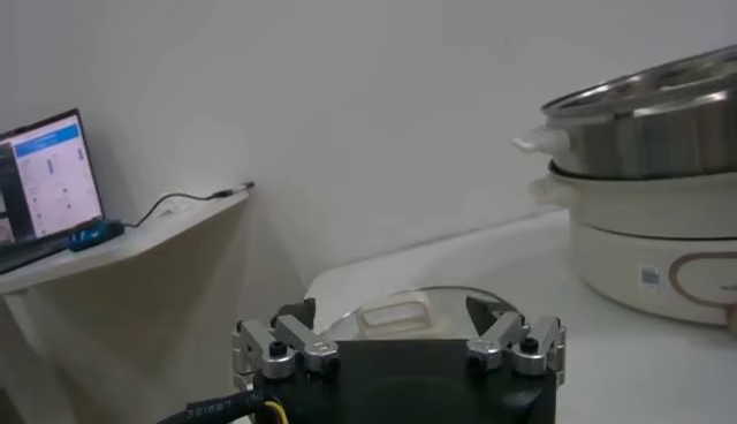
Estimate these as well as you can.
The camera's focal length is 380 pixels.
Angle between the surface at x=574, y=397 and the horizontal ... 0 deg
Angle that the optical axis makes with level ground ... 13 deg
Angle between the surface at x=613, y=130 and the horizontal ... 88 deg
